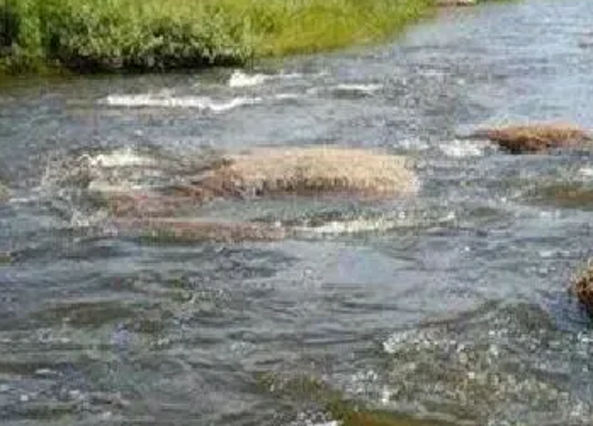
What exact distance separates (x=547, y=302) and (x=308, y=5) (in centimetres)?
3254

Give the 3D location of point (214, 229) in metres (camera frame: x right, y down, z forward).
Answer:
(-1.09, 0.23, 17.09)

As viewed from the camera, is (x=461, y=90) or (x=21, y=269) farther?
(x=461, y=90)

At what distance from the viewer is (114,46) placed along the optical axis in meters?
36.6

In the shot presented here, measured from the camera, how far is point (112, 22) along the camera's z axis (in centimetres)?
3737

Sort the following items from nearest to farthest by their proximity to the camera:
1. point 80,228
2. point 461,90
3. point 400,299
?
1. point 400,299
2. point 80,228
3. point 461,90

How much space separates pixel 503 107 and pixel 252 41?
11.8 meters

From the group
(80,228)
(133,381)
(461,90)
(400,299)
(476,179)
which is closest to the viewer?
(133,381)

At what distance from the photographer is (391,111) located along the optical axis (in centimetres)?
2880

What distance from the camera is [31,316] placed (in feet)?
45.2

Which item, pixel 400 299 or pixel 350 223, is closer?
pixel 400 299

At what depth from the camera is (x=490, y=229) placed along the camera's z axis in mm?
17360

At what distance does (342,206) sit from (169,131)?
7998 mm

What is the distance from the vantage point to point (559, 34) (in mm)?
48933

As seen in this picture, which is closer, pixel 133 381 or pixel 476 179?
pixel 133 381

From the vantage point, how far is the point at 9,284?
49.5 feet

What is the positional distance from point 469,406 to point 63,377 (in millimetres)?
3758

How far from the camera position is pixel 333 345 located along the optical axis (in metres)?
12.8

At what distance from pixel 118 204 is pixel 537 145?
819cm

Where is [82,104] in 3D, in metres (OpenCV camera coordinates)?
(-5.03, -2.56, 30.03)

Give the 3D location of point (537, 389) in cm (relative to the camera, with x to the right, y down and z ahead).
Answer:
(218, 159, 1153)

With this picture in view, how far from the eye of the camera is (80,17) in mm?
37262

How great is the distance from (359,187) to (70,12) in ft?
66.2
